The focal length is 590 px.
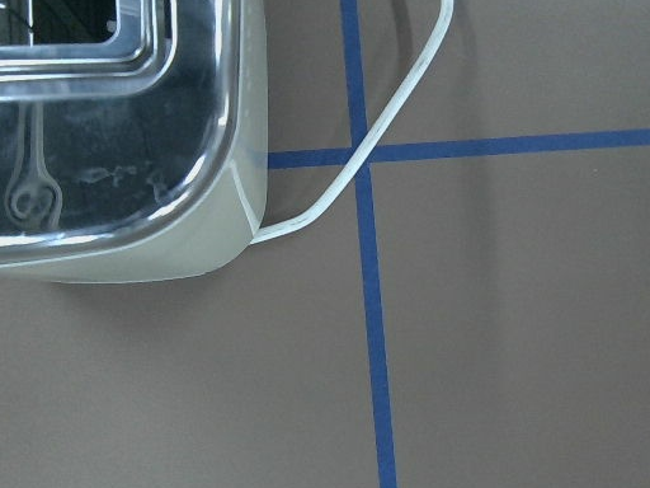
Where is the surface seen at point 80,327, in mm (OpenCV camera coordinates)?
(-138, 47, 335)

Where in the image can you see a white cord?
(400,94)

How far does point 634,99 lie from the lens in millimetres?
358

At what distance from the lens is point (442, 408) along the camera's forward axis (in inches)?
13.32

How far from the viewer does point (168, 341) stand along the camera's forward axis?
33.6 cm

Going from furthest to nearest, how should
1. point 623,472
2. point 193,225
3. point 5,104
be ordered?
point 623,472 → point 193,225 → point 5,104

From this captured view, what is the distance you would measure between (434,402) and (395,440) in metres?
0.032

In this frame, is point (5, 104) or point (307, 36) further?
point (307, 36)

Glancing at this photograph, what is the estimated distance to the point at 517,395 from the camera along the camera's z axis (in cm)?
34.0

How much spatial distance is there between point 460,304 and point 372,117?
0.400 feet

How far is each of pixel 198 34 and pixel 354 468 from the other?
10.06 inches

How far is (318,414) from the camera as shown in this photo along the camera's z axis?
1.100 ft

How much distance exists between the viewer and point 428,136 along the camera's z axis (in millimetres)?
352

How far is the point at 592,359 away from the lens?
34.4 centimetres

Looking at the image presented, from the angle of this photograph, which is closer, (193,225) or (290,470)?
(193,225)

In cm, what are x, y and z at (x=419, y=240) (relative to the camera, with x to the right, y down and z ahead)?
(5.6, -0.2, 34.6)

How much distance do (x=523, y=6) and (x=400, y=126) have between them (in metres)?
0.107

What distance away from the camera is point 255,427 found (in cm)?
33.4
